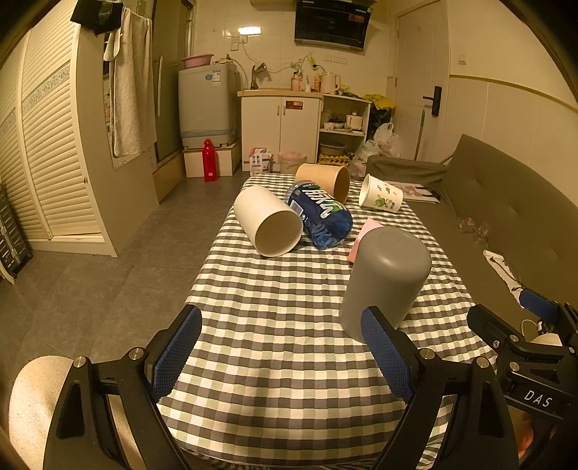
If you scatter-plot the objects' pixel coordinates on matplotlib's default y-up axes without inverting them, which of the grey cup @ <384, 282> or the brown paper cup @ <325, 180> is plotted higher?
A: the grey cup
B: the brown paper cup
A
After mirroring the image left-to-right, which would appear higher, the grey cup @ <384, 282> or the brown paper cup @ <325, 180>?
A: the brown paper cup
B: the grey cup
A
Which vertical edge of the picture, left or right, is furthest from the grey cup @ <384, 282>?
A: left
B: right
A
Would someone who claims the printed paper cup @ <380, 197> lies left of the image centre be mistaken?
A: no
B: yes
B
